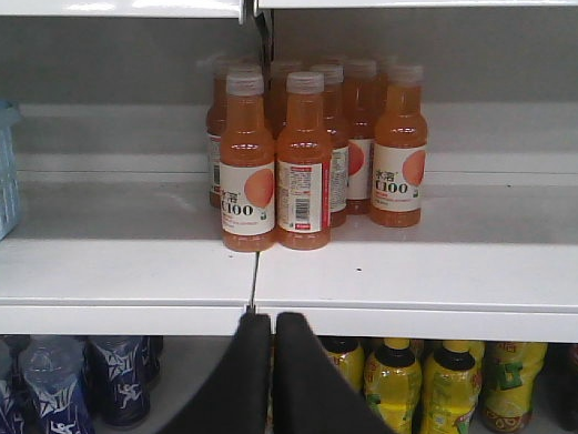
The depth of pixel (284, 33) is 771 millimeters.
Relative to the camera, pixel (46, 370) sits at a depth of 656 millimeters.
The vector from pixel (251, 266) to pixel (46, 370) has a length of 286 millimeters.
Between pixel (241, 355) and pixel (202, 0), the lens is nearest to pixel (241, 355).
